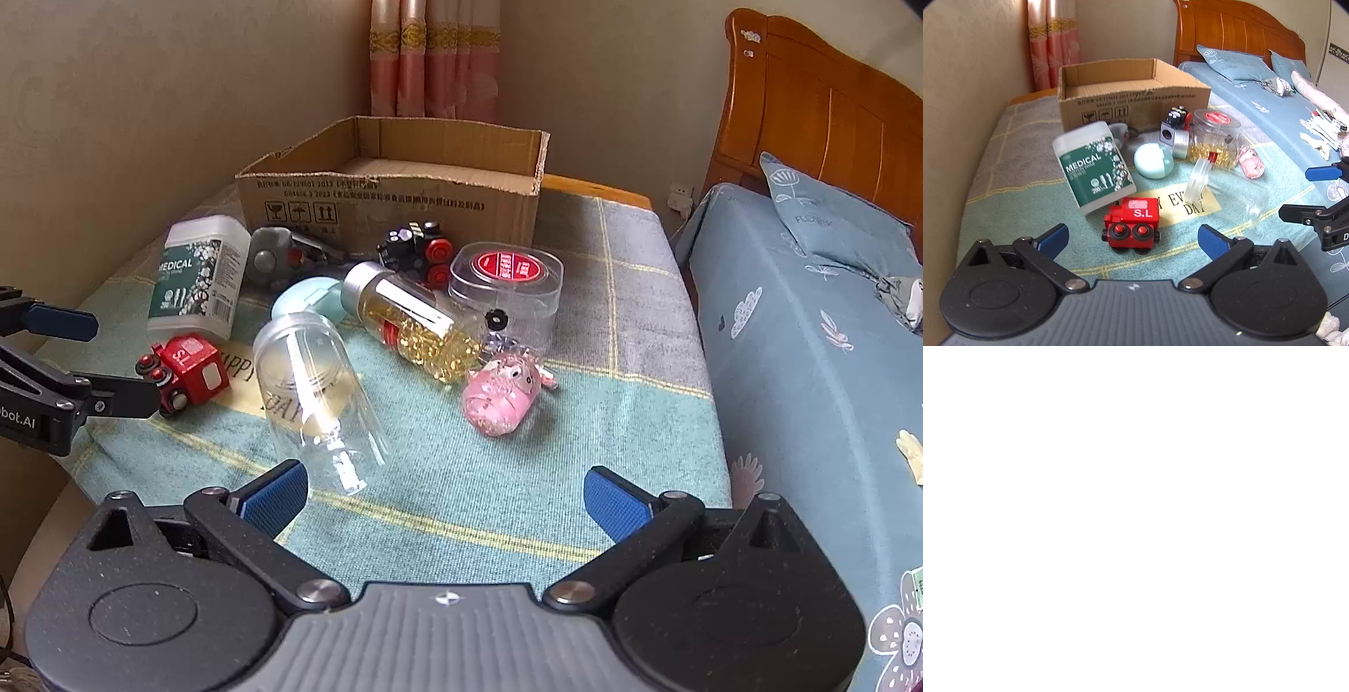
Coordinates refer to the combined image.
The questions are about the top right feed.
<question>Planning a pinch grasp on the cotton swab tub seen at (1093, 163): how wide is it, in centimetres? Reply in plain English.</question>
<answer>In reality, the cotton swab tub seen at (1093, 163) is 6.0 centimetres wide.</answer>
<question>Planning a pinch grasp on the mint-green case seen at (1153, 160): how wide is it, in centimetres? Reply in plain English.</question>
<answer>In reality, the mint-green case seen at (1153, 160) is 5.1 centimetres wide.</answer>
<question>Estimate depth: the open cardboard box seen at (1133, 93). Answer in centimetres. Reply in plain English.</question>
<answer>In camera coordinates, the open cardboard box seen at (1133, 93) has a depth of 26.4 centimetres.</answer>
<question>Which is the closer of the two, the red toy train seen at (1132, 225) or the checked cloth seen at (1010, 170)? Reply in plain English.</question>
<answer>Of the checked cloth seen at (1010, 170) and the red toy train seen at (1132, 225), the one nearer the lens is the red toy train.</answer>
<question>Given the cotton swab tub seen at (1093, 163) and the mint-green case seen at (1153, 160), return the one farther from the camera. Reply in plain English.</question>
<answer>Of the cotton swab tub seen at (1093, 163) and the mint-green case seen at (1153, 160), the one with the larger depth is the mint-green case.</answer>
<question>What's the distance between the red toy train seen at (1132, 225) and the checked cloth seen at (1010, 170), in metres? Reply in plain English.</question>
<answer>A string stretched from the red toy train seen at (1132, 225) to the checked cloth seen at (1010, 170) would measure 0.200 metres.</answer>
